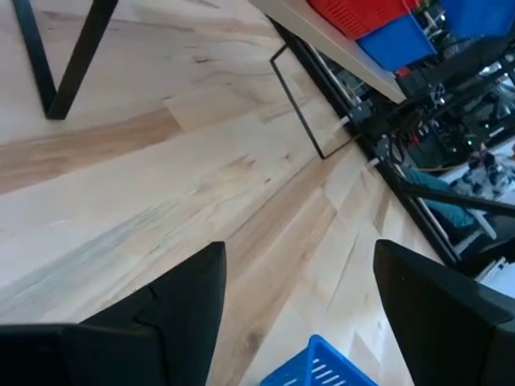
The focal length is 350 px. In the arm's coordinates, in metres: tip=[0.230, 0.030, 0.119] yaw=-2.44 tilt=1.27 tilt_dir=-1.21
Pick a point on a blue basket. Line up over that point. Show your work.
Blue basket: at (321, 359)
Where the gripper would land: (94, 363)
Offset right in the image ≈ 0.128 m
Offset up in the image ≈ 0.021 m
Image right, in the arm's axes = (cos(yaw), sin(yaw)) = (cos(-2.44), sin(-2.44)) = (-0.764, -0.645)
Image up, in the arm's axes = (-sin(yaw), cos(yaw)) = (0.645, -0.764)
Move = offset right × image right + offset up × image up = 0.128 × (-0.764, -0.645) + 0.021 × (0.645, -0.764) = (-0.084, -0.099) m
Goal = tip + move = (0.230, 0.030) + (-0.084, -0.099) = (0.146, -0.069) m
Length of the move = √((-0.084)² + (-0.099)²) = 0.130 m
Lined up before the move (within 0.02 m)? 0.130 ≥ 0.02, so no
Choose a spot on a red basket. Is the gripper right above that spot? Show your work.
Red basket: at (356, 16)
Where the gripper would land: (94, 363)
Offset right in the image ≈ 0.066 m
Offset up in the image ≈ 0.284 m
Image right, in the arm's axes = (cos(yaw), sin(yaw)) = (cos(-2.44), sin(-2.44)) = (-0.764, -0.645)
Image up, in the arm's axes = (-sin(yaw), cos(yaw)) = (0.645, -0.764)
Move = offset right × image right + offset up × image up = 0.066 × (-0.764, -0.645) + 0.284 × (0.645, -0.764) = (0.133, -0.260) m
Goal = tip + move = (0.230, 0.030) + (0.133, -0.260) = (0.363, -0.230) m
Length of the move = √(0.133² + (-0.260)²) = 0.292 m
Lined up (within 0.02 m)? 0.292 ≥ 0.02, so no
